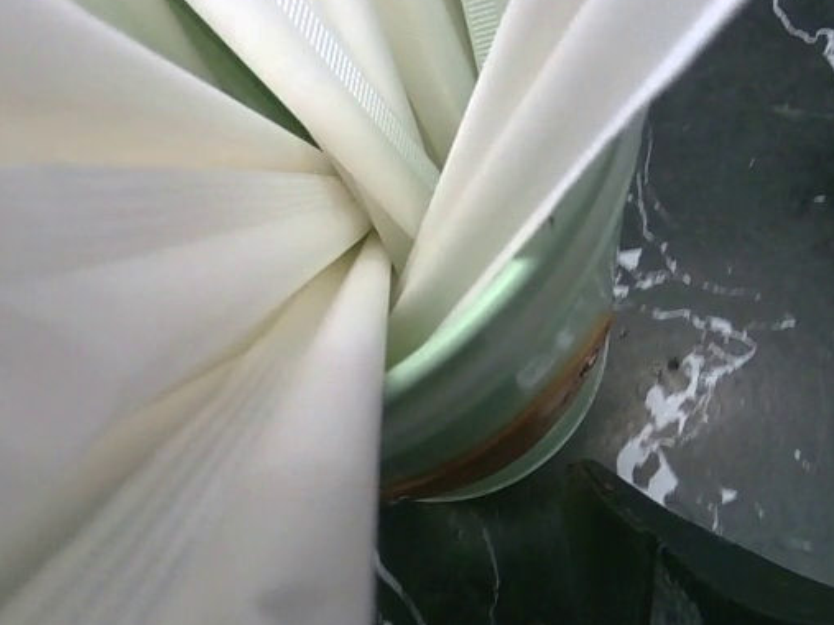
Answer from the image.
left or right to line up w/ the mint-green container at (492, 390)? right
